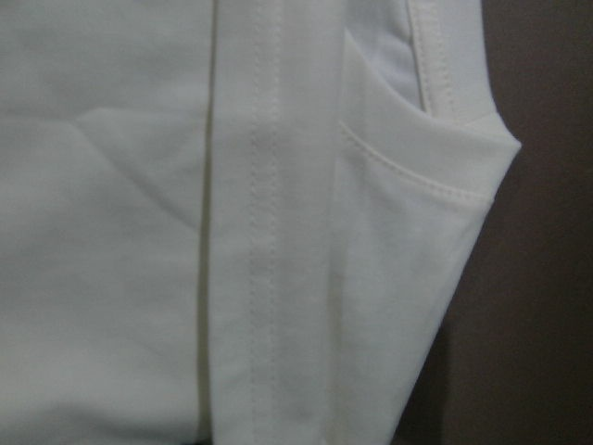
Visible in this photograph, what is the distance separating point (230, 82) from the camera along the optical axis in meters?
0.14

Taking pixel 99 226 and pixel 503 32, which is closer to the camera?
pixel 99 226

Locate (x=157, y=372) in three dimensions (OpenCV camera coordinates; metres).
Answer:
(-0.043, 0.046, 0.131)

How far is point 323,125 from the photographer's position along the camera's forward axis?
0.463 feet

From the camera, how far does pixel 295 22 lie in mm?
138

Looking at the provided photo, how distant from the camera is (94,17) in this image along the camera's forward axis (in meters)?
0.13

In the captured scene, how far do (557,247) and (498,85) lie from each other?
63 millimetres

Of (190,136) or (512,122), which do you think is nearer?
(190,136)

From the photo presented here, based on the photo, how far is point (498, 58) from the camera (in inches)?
6.00

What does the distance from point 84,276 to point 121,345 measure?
23 millimetres

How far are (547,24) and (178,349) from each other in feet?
0.56

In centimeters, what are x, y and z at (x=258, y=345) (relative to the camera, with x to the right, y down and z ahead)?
(-1.3, 3.9, 13.6)

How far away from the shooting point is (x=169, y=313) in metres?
0.13

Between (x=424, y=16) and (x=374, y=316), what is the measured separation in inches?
4.10

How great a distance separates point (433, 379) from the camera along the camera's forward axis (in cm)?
15.1

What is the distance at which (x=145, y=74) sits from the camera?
130 millimetres

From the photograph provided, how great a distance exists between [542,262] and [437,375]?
0.06 meters

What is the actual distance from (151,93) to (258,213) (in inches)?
1.94

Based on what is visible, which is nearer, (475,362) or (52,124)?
(52,124)

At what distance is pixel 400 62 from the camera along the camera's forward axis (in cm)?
14.6

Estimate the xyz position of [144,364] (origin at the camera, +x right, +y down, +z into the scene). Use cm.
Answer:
(-4.7, 4.4, 13.0)
